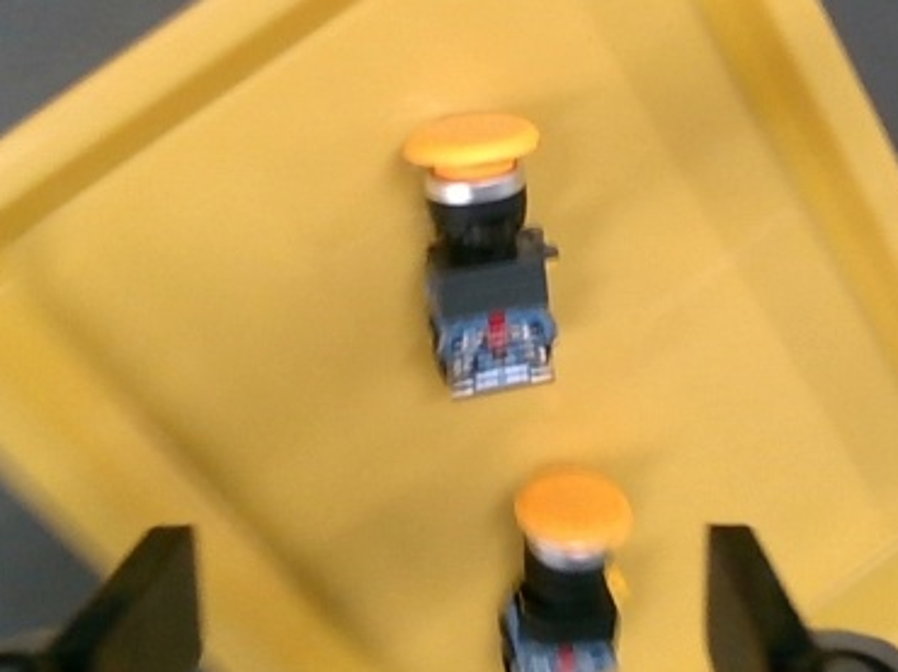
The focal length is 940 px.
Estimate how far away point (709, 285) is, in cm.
32.5
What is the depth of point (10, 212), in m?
0.256
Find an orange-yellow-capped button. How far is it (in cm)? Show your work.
Pixel: (571, 508)
Edges: (515, 502), (633, 516)
Span in the image = √((633 − 515)² + (516 − 502)²) = 119 px
True span ≈ 4.0 cm
Distance from the camera = focal length × true span / span in the image = 940 × 4.0 / 119 = 31.6 cm
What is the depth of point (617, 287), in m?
0.318
